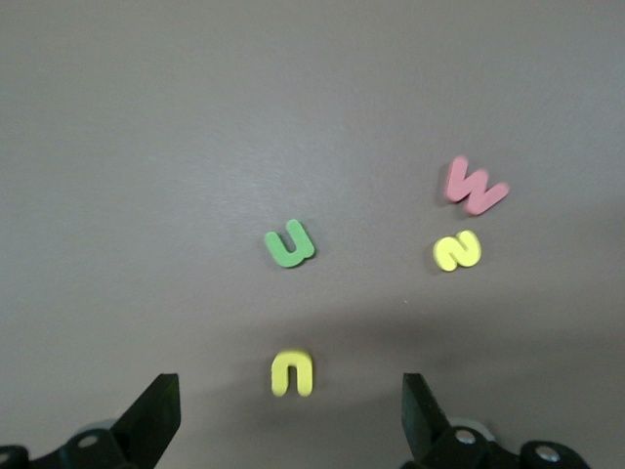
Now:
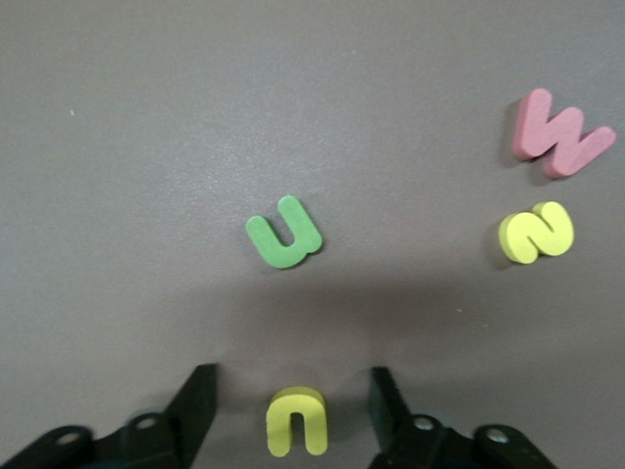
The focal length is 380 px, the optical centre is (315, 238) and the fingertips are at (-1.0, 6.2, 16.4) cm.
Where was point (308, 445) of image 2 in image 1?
[299, 389]
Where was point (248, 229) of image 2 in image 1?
[266, 240]
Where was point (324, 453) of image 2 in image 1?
[310, 395]
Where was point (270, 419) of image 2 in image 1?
[273, 369]
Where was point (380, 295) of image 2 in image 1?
[352, 289]
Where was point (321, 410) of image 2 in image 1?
[309, 366]
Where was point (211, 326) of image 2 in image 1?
[235, 306]
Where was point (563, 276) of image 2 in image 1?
[473, 280]
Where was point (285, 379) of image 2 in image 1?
[286, 344]
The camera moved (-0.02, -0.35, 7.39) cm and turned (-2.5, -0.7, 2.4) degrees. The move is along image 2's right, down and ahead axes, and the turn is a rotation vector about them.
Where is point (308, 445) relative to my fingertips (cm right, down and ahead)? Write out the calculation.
Same point in image 1: (299, 389)
Lens distortion: small
Without the rotation = (299, 389) rotated by (2.5, 0.7, -2.4) degrees = (310, 371)
Disparity in y = 371 - 445 = -74 px
Pixels from centre = 371 - 238 = 133 px
Depth = (focal length × move down - pixels from centre × move ahead) / disparity = (380 × (-0.35) - 133 × 7.39) / (-74) = (-133 - 982.87) / (-74) = -1115.87 / (-74) = 15.1 cm
Right of the camera = (x - centre x) × depth / focal length = (308 - 315) × 15.1 / 380 = -0.3 cm
Down from the camera = (y - centre y) × depth / focal length = (445 - 238) × 15.1 / 380 = 8.2 cm
From the fingertips = (right, down, depth) - fingertips = (-0.3, 8.2, 15.1) - (-1.0, 6.2, 16.4) = (0.7, 2.0, -1.3) cm
Between the fingers? no
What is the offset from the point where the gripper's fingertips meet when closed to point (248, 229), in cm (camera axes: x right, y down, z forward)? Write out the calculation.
Same point in image 1: (266, 240)
Lens distortion: small
Without the rotation = (266, 240) rotated by (2.5, 0.7, -2.4) degrees = (270, 225)
Disparity in x = 270 - 248 = 22 px
Pixels from centre = 270 - 315 = -45 px
Depth = (focal length × move right - pixels from centre × move ahead) / disparity = (380 × (-0.02) - (-45) × 7.39) / 22 = (-7.6 - (-332.55)) / 22 = 324.95 / 22 = 14.8 cm
Right of the camera = (x - centre x) × depth / focal length = (248 - 315) × 14.8 / 380 = -2.6 cm
Down from the camera = (y - centre y) × depth / focal length = (229 - 238) × 14.8 / 380 = -0.4 cm
From the fingertips = (right, down, depth) - fingertips = (-2.6, -0.4, 14.8) - (-1.0, 6.2, 16.4) = (-1.6, -6.6, -1.6) cm
Between the fingers? no
